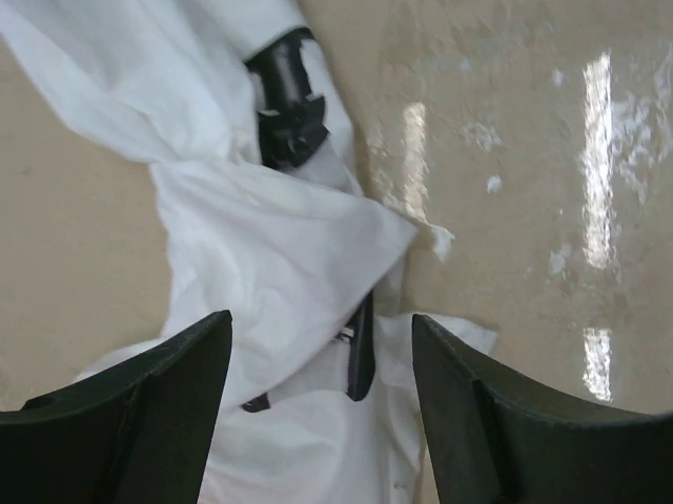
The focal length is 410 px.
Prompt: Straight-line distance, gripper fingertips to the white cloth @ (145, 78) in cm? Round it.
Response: 23 cm

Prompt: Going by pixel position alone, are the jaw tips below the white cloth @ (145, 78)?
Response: yes

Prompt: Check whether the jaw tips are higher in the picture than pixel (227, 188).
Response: no

